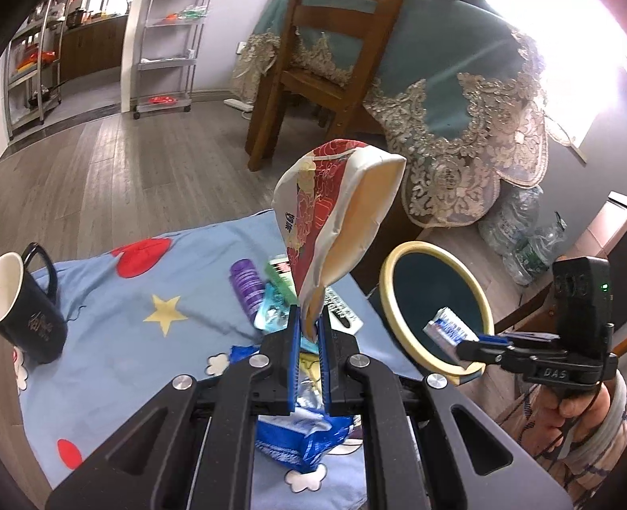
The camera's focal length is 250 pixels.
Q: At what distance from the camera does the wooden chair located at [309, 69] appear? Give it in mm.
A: 578 mm
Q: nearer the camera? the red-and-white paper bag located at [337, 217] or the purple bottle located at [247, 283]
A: The red-and-white paper bag
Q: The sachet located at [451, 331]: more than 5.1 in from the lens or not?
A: Yes
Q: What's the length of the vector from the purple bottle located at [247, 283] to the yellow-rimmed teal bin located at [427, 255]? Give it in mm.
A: 348 mm
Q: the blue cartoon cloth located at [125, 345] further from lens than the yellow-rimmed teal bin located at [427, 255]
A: No
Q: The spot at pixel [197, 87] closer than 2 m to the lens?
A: Yes
